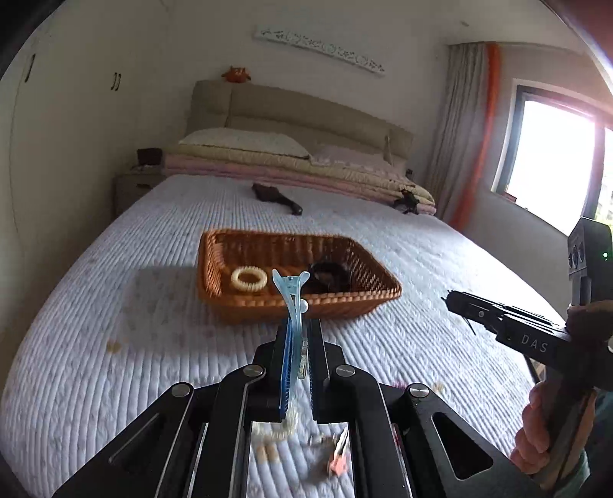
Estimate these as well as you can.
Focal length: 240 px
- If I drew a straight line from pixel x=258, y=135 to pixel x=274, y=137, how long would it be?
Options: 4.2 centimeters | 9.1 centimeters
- 9.1 centimeters
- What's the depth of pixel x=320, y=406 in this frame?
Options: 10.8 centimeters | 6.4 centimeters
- 6.4 centimeters
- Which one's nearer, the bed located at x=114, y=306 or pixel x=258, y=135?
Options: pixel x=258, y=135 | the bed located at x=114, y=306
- the bed located at x=114, y=306
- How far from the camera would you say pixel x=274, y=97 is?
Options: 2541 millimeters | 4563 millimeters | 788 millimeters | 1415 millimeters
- 1415 millimeters
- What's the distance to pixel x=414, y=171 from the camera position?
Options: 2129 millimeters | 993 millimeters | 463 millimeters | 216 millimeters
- 2129 millimeters
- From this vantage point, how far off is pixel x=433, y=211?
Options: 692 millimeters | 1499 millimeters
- 1499 millimeters
